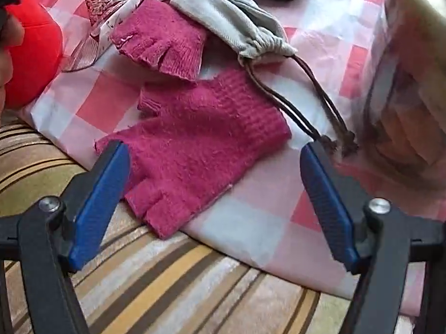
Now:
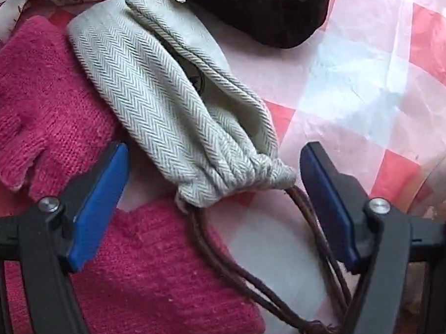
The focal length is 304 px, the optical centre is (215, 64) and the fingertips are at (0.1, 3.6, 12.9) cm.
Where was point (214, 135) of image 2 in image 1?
[253, 28]
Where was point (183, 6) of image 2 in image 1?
out of view
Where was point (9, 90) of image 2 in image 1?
[142, 29]
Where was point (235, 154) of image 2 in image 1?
[264, 35]
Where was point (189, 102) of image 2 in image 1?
[240, 17]
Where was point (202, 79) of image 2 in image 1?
[246, 11]
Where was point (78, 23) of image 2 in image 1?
out of view
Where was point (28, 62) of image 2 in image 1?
[152, 16]
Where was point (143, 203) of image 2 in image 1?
[221, 71]
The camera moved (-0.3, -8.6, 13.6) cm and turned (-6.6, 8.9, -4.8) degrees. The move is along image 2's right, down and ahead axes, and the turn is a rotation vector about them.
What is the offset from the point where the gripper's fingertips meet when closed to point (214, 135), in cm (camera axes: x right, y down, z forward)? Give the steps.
In image 1: (253, 28)
Lens distortion: small
With the camera's turn undone = (253, 28) rotated by (6.6, -8.9, 4.8) degrees = (210, -6)
Parallax in y = -6 - 135 = -141 px
Pixels from centre = -6 - 64 = -70 px
Depth = (focal length * move down - pixels from centre * move ahead) / parallax = (304 * (-8.6) - (-70) * 13.6) / (-141) = (-2614.4 - (-952)) / (-141) = -1662.4 / (-141) = 11.8 cm
Right of the camera = (x - centre x) * depth / focal length = (214 - 215) * 11.8 / 304 = 0.0 cm
Down from the camera = (y - centre y) * depth / focal length = (135 - 64) * 11.8 / 304 = 2.8 cm
From the fingertips = (right, down, depth) - fingertips = (0.0, 2.8, 11.8) - (0.1, 3.6, 12.9) = (-0.1, -0.8, -1.1) cm
Between the fingers? maybe
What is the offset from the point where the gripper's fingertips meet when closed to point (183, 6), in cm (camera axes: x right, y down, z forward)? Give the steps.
In image 1: out of view, so can't triangulate
Estimated depth ~ 16.6 cm
Right of the camera = (x - centre x) * depth / focal length = (183 - 215) * 16.6 / 304 = -1.7 cm
Down from the camera = (y - centre y) * depth / focal length = (6 - 64) * 16.6 / 304 = -3.2 cm
From the fingertips = (right, down, depth) - fingertips = (-1.7, -3.2, 16.6) - (0.1, 3.6, 12.9) = (-1.8, -6.8, 3.7) cm
Between the fingers? no
